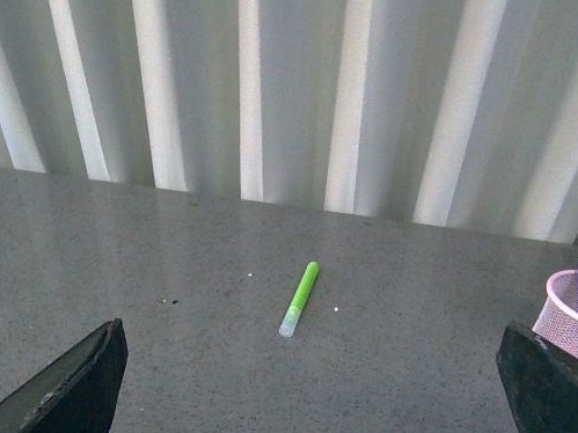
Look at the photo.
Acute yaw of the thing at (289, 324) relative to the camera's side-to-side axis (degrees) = 73
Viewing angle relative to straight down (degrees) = 62
